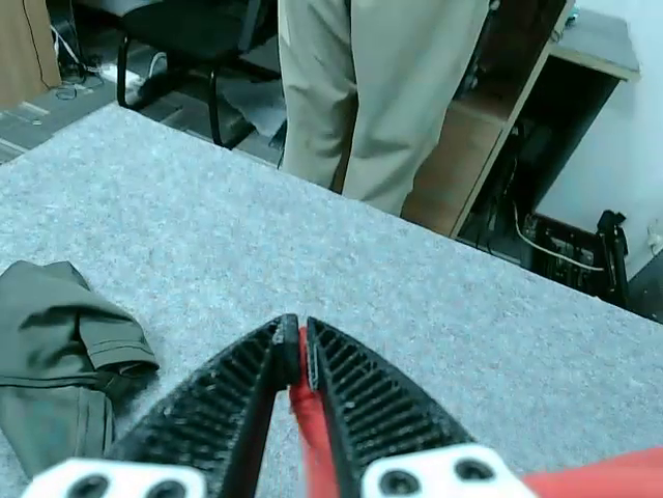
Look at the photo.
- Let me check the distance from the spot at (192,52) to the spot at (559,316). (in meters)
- 1.659 metres
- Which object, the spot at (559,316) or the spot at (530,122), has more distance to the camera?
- the spot at (530,122)
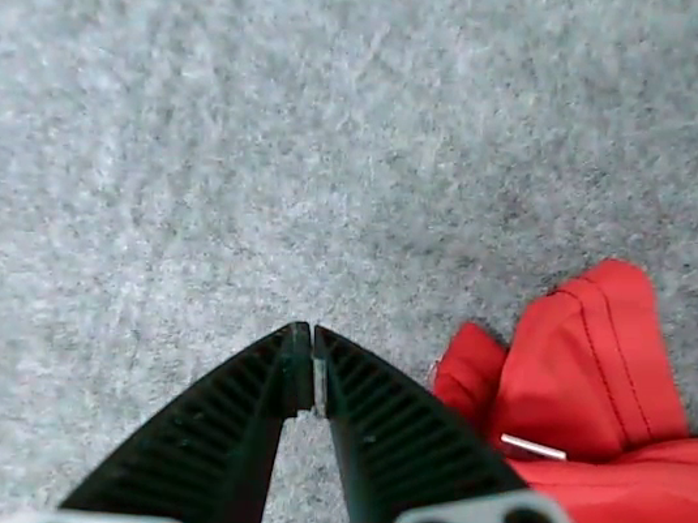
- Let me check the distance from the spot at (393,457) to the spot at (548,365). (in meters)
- 0.082 metres
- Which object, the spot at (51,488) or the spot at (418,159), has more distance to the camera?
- the spot at (51,488)
